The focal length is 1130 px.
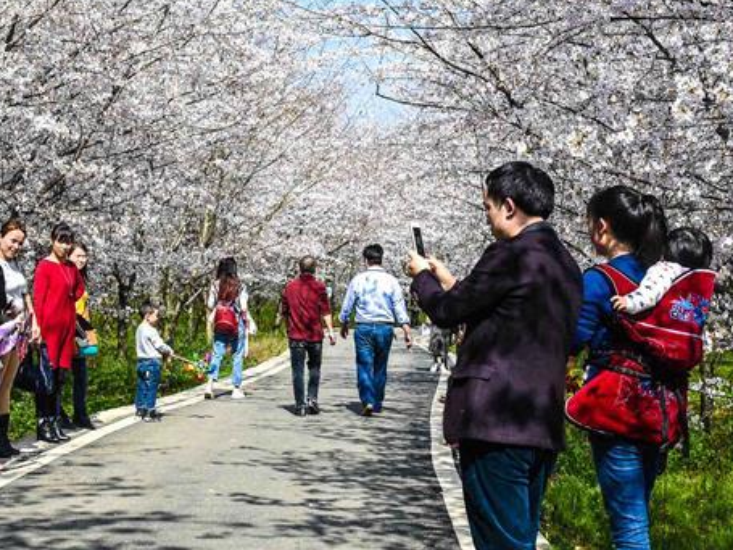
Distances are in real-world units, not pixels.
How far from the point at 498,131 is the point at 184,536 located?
517 centimetres

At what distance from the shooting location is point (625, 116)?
743 centimetres

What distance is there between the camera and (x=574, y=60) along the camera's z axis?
10.1m

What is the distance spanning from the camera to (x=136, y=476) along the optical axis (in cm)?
855

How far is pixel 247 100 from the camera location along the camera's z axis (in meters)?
21.2

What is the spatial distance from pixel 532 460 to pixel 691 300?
101 cm

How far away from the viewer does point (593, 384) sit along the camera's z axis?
4.82 metres

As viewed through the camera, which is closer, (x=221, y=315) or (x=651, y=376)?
(x=651, y=376)

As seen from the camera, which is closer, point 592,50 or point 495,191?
point 495,191

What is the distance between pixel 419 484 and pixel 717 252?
2.89 metres

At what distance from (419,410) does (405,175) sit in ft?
94.3

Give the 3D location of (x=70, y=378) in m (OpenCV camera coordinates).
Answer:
(-4.41, 1.55, 16.61)

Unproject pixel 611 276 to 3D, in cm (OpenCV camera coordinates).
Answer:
(100, 0, 482)

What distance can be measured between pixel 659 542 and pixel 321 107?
2184 cm

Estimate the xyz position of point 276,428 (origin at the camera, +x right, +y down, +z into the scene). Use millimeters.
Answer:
(-984, 1659, 12339)

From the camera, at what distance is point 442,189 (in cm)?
2354

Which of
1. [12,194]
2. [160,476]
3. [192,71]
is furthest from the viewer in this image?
[192,71]

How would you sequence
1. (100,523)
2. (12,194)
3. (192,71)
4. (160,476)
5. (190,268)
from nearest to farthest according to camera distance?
1. (100,523)
2. (160,476)
3. (12,194)
4. (192,71)
5. (190,268)

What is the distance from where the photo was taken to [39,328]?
998 centimetres

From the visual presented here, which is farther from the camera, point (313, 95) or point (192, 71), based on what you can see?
point (313, 95)

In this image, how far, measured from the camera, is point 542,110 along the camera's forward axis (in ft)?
32.4

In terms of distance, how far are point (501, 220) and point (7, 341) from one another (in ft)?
18.2

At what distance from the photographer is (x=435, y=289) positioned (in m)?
4.51
